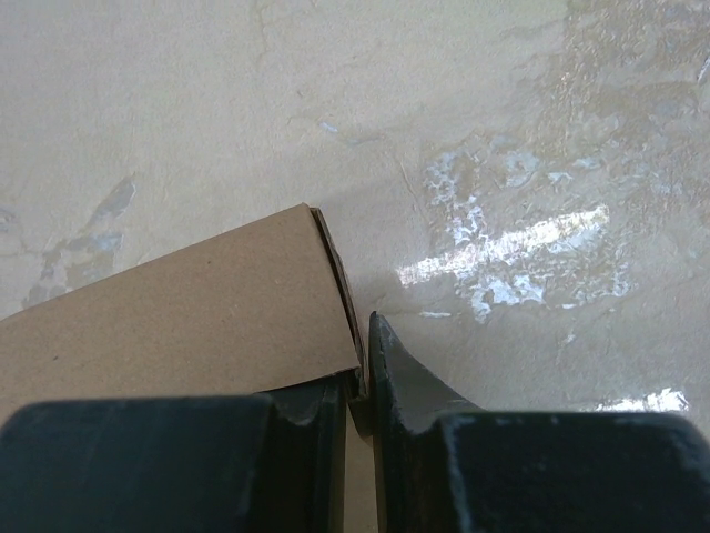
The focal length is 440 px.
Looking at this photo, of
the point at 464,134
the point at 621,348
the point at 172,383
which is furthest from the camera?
the point at 464,134

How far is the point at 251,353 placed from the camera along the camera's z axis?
94 millimetres

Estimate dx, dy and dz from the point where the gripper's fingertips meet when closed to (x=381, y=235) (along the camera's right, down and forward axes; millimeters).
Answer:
(9, -34, 45)

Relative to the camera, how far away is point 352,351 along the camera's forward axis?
0.308 ft

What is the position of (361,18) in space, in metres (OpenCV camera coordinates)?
(-0.001, -0.122, 0.207)

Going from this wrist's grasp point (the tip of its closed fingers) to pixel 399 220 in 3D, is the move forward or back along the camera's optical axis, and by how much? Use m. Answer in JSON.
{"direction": "forward", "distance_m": 0.044}

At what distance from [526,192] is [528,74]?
5.3 cm

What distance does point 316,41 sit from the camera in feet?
0.689

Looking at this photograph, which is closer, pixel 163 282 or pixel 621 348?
pixel 163 282

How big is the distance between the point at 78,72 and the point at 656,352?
12.30 inches

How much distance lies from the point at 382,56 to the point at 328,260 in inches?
5.56

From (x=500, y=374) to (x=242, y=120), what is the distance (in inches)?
6.62

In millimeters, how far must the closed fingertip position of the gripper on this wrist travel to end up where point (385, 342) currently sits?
35

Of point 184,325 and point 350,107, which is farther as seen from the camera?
point 350,107

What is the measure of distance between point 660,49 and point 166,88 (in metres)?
0.230

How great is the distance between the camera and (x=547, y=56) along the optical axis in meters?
0.188

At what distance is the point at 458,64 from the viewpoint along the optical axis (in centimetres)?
19.5

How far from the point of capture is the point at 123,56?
0.231 meters

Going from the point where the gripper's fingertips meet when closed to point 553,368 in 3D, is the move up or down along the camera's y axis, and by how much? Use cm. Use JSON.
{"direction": "down", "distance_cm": 2.0}

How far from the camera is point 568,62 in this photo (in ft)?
0.610

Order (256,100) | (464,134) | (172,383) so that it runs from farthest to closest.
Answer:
(256,100), (464,134), (172,383)

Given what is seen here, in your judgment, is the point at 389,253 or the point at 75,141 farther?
the point at 75,141

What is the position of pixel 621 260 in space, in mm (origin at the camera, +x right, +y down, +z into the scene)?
(104, -5, 174)

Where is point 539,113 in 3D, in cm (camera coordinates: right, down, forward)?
(7.6, -6.8, 18.6)

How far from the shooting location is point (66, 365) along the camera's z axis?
100mm

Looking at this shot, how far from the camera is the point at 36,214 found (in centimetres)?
23.2

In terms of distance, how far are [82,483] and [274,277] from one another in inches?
2.85
